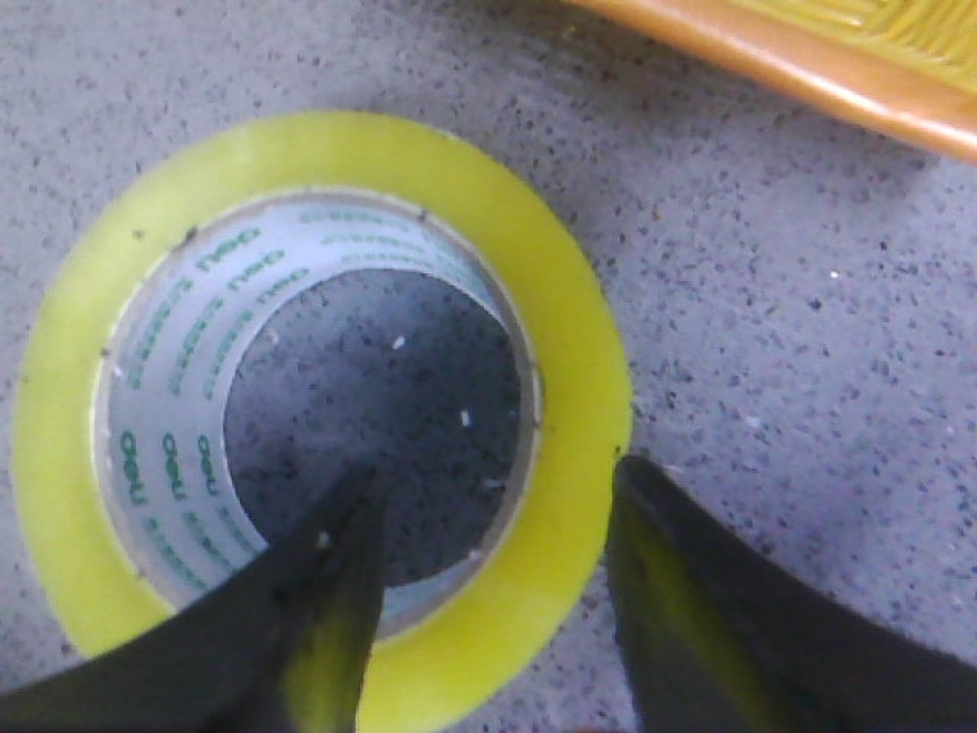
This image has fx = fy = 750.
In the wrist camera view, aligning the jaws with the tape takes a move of 3.7 cm to the left and 4.6 cm up.
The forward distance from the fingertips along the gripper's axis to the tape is 4.2 cm.
